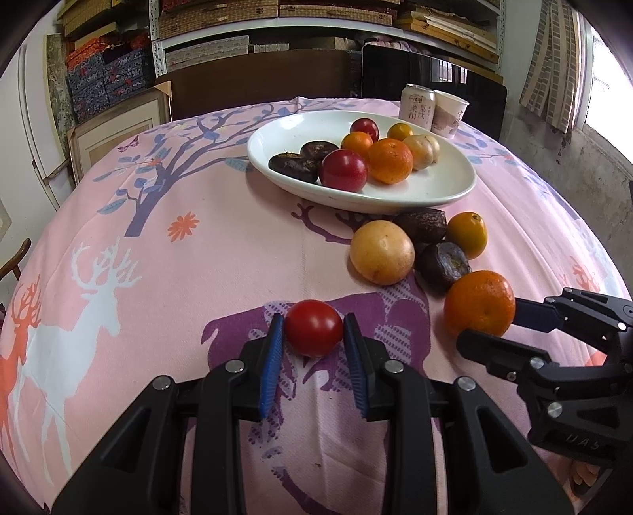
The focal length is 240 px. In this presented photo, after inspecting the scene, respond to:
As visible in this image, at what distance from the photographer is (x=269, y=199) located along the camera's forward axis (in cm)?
21.8

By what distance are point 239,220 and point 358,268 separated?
0.357 feet

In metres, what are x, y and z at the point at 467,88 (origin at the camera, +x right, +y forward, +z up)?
(0.984, 1.022, 1.096)

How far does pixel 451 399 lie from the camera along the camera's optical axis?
0.206 ft

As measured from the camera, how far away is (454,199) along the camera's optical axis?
168 mm

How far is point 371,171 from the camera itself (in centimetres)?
21.8

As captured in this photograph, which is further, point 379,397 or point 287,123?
point 287,123

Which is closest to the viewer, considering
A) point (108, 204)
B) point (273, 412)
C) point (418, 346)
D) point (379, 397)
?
point (379, 397)

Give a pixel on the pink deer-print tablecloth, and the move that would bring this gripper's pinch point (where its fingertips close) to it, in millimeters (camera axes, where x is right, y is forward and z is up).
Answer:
(198, 277), offset (-81, 29, 23)

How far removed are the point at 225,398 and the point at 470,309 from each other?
0.394 feet

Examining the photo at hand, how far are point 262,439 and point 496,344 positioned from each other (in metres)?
0.125

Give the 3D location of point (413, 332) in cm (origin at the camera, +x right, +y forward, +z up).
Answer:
(6.1, 13.5, -4.4)

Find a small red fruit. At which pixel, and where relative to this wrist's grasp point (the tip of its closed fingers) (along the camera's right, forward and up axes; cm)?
(313, 328), offset (0.1, -1.8, 0.3)

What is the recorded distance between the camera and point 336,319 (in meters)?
0.118

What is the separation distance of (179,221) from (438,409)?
0.232 metres

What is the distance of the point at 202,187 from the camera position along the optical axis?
23.4cm

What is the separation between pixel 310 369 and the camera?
12.2 centimetres

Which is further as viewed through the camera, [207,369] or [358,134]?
[358,134]

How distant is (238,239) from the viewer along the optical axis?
0.184 meters
